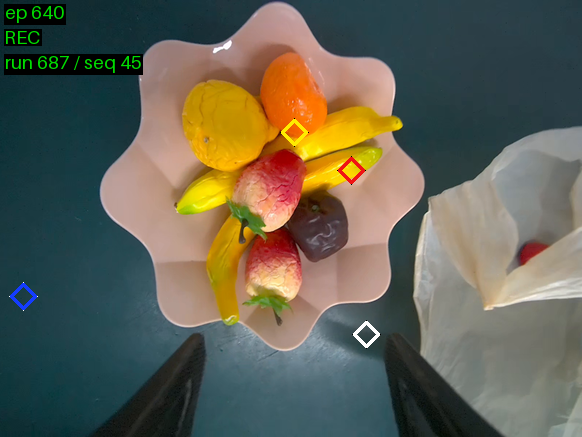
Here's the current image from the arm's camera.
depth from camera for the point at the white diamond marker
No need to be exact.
0.30m
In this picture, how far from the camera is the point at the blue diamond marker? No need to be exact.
0.22m
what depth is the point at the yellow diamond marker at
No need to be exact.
0.19m
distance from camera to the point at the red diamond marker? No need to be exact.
0.22m
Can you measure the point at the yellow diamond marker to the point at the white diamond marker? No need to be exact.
0.24m
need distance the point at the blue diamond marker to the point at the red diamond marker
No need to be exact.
0.31m
